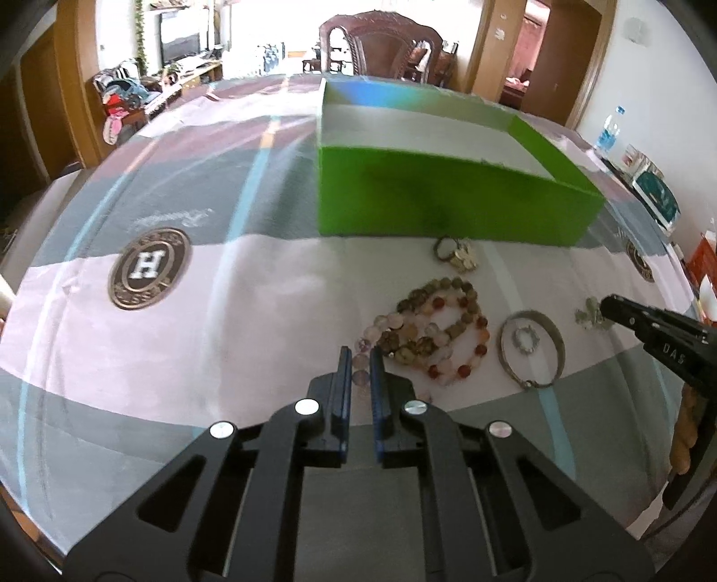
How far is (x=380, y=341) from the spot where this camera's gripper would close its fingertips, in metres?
0.026

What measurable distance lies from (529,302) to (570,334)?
0.157 feet

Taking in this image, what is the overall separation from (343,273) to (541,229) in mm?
187

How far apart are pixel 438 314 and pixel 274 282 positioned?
10.7 centimetres

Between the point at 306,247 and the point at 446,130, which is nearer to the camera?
the point at 306,247

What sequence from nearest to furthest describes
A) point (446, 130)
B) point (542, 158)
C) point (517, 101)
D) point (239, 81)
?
point (542, 158)
point (446, 130)
point (239, 81)
point (517, 101)

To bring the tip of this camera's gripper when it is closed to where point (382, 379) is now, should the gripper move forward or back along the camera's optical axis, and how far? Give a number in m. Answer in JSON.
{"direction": "back", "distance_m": 0.034}

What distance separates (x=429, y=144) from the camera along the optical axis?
1.033 feet

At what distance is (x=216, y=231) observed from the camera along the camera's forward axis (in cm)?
19.5

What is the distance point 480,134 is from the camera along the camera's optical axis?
320mm

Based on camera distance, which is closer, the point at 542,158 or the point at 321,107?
the point at 321,107

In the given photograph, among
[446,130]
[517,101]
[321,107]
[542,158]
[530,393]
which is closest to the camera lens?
[530,393]

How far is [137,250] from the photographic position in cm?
17.5

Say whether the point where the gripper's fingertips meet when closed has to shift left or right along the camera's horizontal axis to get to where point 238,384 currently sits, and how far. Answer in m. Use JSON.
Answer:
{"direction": "left", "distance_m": 0.065}

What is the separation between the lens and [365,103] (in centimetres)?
28.7

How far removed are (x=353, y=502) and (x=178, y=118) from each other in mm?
573

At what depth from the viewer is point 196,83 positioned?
8.364 ft

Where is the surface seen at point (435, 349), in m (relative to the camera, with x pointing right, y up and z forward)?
(0.044, -0.038, 0.151)

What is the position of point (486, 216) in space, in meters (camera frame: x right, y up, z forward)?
(0.100, 0.053, 0.196)

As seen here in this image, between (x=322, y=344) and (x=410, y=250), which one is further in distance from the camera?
(x=410, y=250)

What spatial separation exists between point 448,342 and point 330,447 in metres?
0.108

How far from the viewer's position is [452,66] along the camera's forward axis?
5.885 feet

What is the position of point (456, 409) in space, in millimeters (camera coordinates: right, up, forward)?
(54, -70, 136)

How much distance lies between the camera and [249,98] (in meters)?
0.407

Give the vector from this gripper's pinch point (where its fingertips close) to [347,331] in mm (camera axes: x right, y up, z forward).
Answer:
(-7, 7, 27)

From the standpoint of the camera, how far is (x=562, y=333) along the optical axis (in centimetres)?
17.2

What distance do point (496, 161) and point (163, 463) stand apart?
0.446 metres
